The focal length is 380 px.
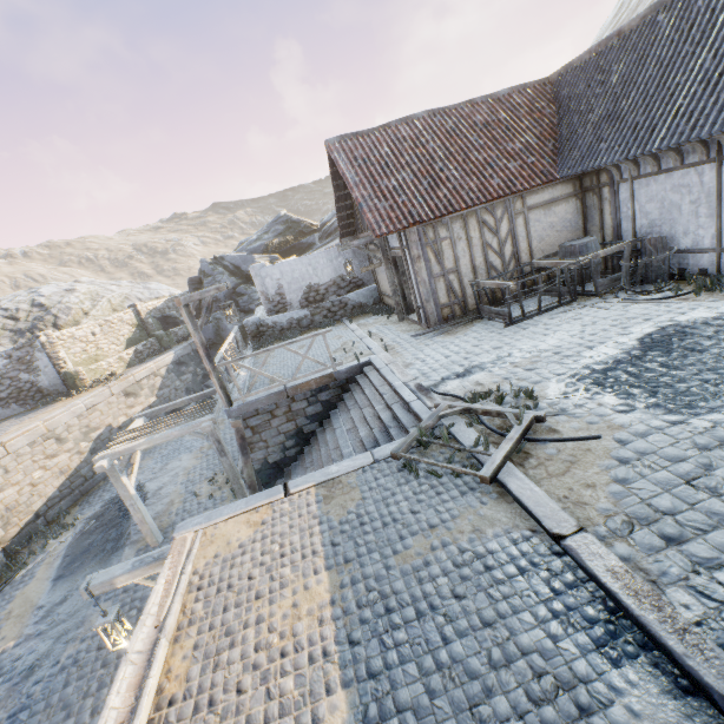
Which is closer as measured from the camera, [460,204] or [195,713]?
[195,713]

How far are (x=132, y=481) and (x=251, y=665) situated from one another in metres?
9.17

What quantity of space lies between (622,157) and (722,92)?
71.7 inches

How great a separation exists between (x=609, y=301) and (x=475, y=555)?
777 cm

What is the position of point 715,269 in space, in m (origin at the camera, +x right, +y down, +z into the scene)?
(7.66, -2.01, 8.24)

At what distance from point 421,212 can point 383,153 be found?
281 centimetres

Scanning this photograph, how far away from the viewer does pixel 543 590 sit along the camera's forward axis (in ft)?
10.5

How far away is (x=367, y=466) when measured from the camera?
5.62 m

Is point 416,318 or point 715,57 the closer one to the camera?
point 715,57

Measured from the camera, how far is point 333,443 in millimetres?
9093

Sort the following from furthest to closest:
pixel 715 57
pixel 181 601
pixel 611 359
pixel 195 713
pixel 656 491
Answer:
1. pixel 715 57
2. pixel 611 359
3. pixel 181 601
4. pixel 656 491
5. pixel 195 713

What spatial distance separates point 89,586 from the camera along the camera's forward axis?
5.33 metres

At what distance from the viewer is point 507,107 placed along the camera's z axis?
12.0m

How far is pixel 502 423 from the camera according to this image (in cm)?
557

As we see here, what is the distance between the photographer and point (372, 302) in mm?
16145

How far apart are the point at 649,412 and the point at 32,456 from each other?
1855 cm

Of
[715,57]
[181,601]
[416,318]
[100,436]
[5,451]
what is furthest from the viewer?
[100,436]

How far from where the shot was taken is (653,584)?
2956 millimetres

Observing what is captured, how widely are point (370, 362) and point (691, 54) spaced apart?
9226 mm

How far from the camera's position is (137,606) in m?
8.79

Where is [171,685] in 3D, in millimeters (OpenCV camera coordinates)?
(-1701, 2892, 3342)

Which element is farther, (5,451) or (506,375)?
(5,451)

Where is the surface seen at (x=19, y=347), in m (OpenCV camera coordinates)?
(-16.21, -0.70, 17.76)
